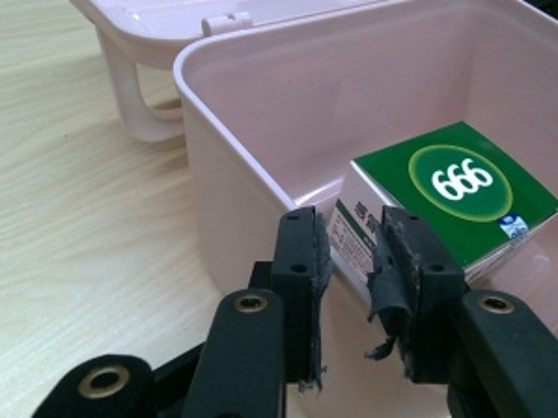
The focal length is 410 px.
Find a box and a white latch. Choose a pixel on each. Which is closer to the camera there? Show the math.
Box: pixel (443, 174), depth ≈ 21.4 cm
White latch: pixel (232, 21), depth ≈ 17.7 cm
Comparison: 17.7 < 21.4
Answer: white latch
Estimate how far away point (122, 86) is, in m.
0.23
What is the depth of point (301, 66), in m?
0.20
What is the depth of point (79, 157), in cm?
27.7
